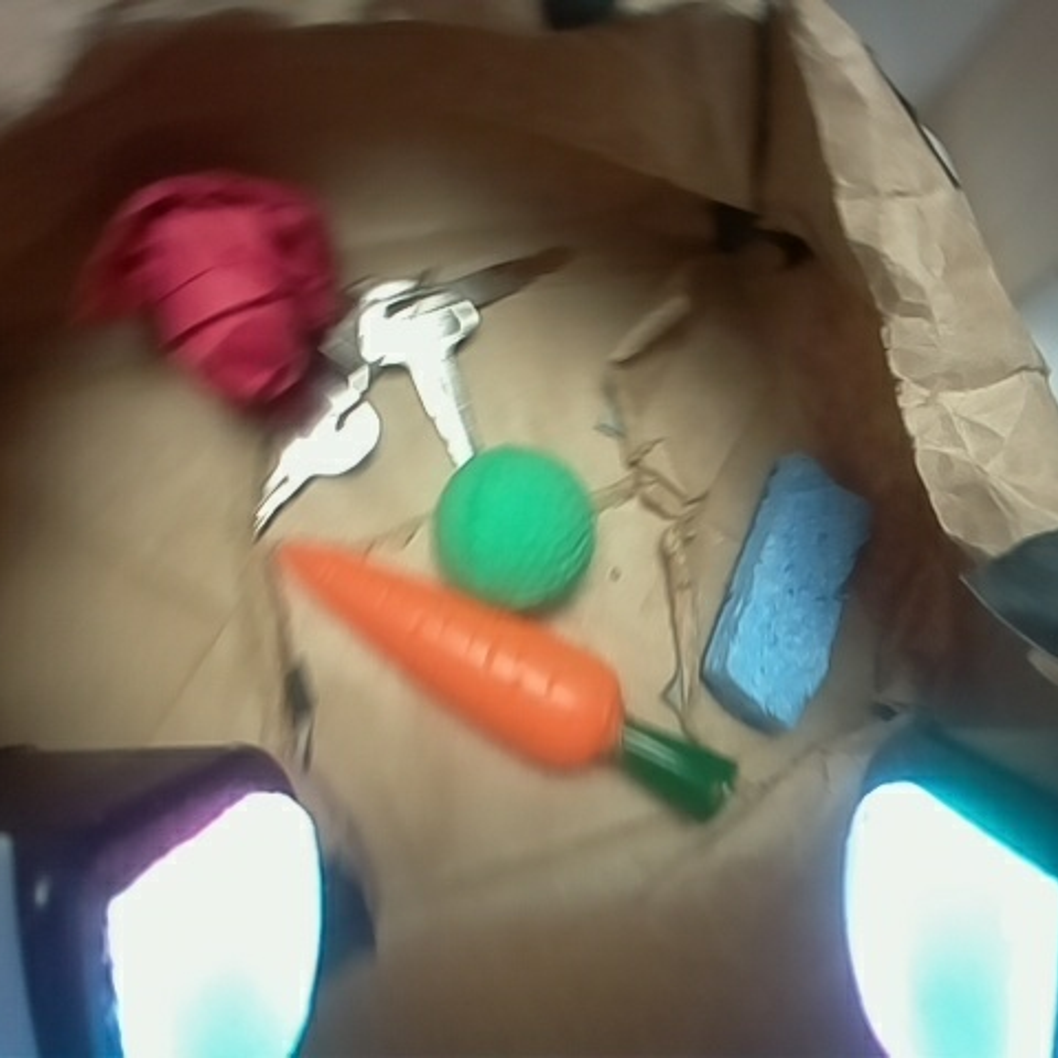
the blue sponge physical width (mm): 30
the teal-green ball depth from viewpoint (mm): 175
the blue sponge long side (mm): 70
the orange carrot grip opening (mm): 26
